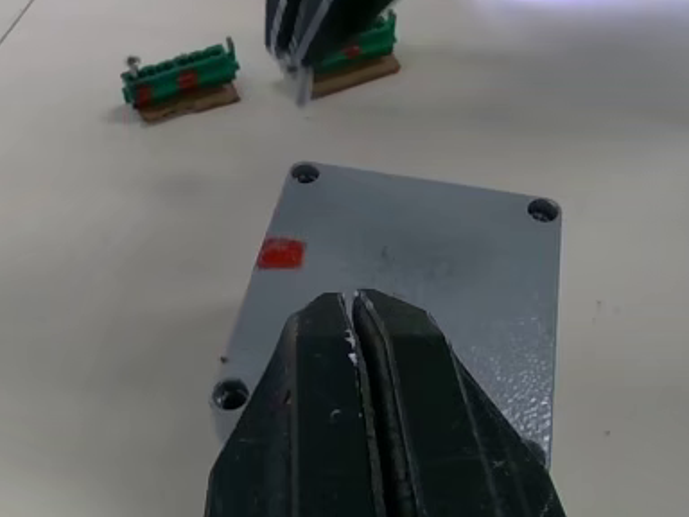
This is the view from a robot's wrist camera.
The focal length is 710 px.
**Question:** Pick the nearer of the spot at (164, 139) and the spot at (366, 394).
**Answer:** spot at (366, 394)

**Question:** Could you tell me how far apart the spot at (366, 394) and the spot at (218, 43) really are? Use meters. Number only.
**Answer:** 0.252

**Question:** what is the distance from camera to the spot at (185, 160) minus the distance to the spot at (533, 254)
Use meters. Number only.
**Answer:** 0.087

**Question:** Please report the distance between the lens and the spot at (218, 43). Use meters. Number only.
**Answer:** 0.292

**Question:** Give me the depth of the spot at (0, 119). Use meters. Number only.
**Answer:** 0.264

